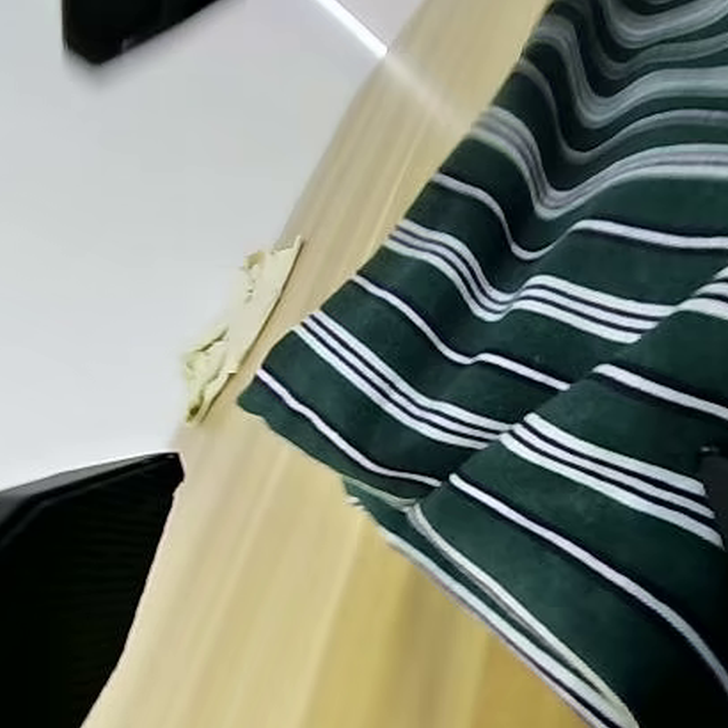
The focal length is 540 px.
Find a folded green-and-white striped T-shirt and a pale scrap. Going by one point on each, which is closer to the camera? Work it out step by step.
Folded green-and-white striped T-shirt: at (698, 242), depth ≈ 13.4 cm
Pale scrap: at (228, 340), depth ≈ 60.0 cm
Depths: 13.4 < 60.0
Closer to the camera: folded green-and-white striped T-shirt
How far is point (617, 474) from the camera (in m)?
0.104
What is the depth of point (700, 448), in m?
0.098
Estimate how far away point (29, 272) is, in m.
0.562
